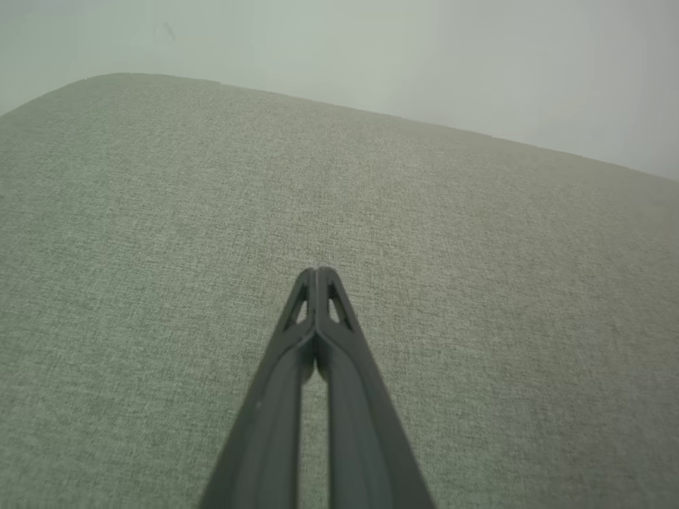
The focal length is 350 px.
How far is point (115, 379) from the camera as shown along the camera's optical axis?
135mm

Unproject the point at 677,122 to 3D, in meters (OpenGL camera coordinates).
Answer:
(0.581, 0.227, -0.603)

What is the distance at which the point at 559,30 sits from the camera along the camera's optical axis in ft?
1.69

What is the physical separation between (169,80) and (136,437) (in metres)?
0.40

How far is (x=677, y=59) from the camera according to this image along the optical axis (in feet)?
1.77

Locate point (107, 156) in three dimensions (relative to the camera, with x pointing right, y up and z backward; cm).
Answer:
(-16.6, 7.0, -22.7)

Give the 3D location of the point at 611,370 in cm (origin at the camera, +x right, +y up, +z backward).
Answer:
(14.2, -6.1, -18.9)

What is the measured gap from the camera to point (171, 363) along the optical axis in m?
0.14

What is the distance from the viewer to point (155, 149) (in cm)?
24.3

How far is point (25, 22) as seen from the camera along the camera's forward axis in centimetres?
47.9

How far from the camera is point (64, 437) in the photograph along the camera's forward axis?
12.0 centimetres

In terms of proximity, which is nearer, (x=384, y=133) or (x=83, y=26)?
(x=384, y=133)

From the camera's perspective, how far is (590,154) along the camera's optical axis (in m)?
0.64

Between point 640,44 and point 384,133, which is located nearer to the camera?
point 384,133

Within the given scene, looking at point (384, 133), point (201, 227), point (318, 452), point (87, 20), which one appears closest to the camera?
point (318, 452)

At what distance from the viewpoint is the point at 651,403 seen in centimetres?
18.2

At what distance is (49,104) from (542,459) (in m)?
0.45

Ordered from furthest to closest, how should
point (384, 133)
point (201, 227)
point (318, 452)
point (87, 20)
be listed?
point (87, 20)
point (384, 133)
point (201, 227)
point (318, 452)

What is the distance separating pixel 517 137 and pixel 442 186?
441 mm

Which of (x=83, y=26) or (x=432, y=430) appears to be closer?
(x=432, y=430)

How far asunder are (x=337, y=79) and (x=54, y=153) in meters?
0.44

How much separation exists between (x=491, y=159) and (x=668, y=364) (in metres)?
0.21

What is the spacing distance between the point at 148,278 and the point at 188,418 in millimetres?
72
